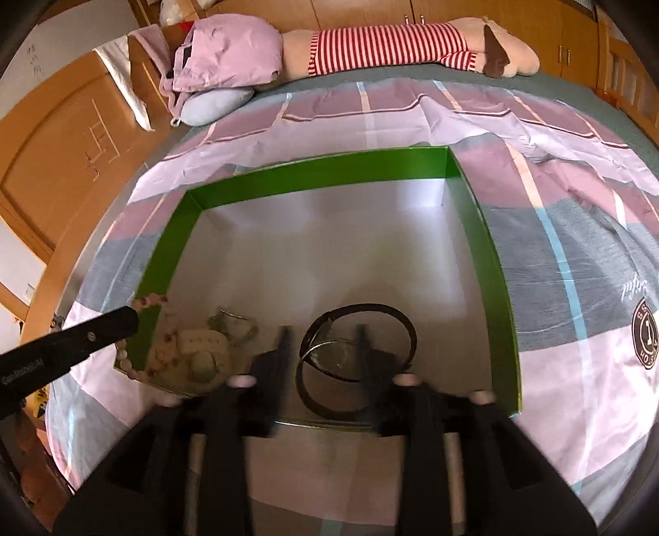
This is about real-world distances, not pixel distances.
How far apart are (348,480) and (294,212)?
0.25 meters

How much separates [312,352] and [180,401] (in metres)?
0.11

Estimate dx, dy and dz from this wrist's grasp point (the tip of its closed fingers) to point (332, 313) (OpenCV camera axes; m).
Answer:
(0.004, -0.006, 0.044)

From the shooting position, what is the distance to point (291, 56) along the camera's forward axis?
1.911 feet

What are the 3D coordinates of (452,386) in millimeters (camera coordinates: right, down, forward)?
(90, 83, 149)

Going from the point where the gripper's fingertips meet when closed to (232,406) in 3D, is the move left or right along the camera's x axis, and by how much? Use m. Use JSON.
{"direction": "left", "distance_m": 0.029}

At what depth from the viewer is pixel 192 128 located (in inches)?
26.98

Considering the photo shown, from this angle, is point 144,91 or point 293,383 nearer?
point 293,383

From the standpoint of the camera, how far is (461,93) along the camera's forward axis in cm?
39.5

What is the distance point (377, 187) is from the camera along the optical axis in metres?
0.23

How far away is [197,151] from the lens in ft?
1.61

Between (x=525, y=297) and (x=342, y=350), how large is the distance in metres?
0.16

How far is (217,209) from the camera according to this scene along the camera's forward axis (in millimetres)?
268

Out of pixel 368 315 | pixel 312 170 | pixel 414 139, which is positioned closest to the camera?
pixel 368 315

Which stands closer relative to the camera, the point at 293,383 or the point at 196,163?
the point at 293,383

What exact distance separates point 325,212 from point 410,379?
0.21 metres

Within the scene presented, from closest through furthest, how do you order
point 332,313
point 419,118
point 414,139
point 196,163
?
point 332,313
point 414,139
point 419,118
point 196,163

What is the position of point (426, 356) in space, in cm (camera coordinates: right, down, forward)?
(7.4, 6.3, 16.8)

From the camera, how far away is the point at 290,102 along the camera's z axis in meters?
0.52

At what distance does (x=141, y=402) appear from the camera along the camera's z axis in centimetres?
19.3

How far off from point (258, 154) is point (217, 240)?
0.597 feet

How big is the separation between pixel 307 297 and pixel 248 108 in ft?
1.96

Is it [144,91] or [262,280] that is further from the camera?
[144,91]

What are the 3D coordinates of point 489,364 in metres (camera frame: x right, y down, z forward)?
(0.099, 0.058, 0.123)

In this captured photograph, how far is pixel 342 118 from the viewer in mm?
405

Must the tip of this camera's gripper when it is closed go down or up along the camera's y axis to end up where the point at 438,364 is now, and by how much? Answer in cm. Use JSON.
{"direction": "down", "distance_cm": 3.2}

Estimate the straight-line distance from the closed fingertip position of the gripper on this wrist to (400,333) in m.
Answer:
0.08
